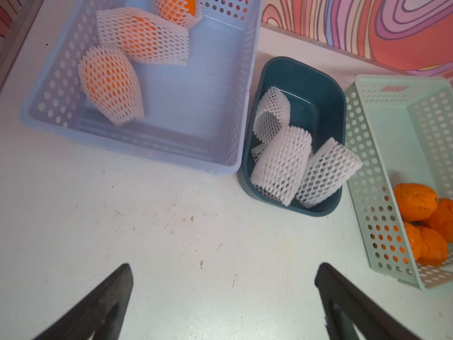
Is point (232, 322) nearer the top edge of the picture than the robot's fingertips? No
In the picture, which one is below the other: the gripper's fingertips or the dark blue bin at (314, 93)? The gripper's fingertips
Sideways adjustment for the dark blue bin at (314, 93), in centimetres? Right by 17.9 cm
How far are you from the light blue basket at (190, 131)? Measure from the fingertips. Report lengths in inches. 10.3 in
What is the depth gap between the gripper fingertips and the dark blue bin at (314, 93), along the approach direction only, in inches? 13.2 in
